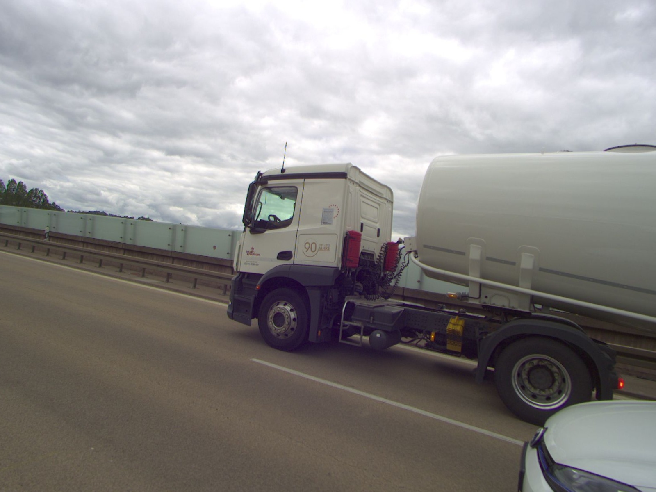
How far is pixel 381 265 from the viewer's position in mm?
6034

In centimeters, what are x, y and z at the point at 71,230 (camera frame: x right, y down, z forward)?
(-1209, -72, 1846)

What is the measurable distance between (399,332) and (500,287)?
1.47 m

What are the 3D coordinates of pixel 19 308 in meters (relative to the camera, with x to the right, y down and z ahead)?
(-5.41, 1.05, 6.80)

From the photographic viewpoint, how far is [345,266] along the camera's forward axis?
6182 mm

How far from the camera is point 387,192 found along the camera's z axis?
672cm

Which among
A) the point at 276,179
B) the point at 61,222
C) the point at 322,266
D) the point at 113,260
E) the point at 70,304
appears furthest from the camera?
the point at 61,222

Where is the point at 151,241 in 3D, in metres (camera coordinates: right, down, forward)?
(-7.00, -0.16, 15.71)

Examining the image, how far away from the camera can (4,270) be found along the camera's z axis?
37.8ft

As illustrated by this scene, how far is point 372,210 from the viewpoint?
20.2 ft

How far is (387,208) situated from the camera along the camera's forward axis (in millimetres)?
6804

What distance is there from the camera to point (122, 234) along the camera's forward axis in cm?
1661

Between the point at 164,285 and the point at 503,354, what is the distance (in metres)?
10.4

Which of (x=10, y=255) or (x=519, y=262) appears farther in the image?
(x=10, y=255)

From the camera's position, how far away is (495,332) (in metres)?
5.64

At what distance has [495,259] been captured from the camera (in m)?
5.49

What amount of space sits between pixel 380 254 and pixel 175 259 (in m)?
11.0

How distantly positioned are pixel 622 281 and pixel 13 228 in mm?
25933

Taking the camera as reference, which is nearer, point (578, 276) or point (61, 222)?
point (578, 276)

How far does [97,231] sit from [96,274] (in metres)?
4.46

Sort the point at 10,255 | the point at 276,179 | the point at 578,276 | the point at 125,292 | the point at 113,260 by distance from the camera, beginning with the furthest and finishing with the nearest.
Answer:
the point at 10,255, the point at 113,260, the point at 125,292, the point at 276,179, the point at 578,276

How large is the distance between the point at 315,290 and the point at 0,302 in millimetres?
5803

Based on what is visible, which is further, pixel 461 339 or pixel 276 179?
pixel 276 179
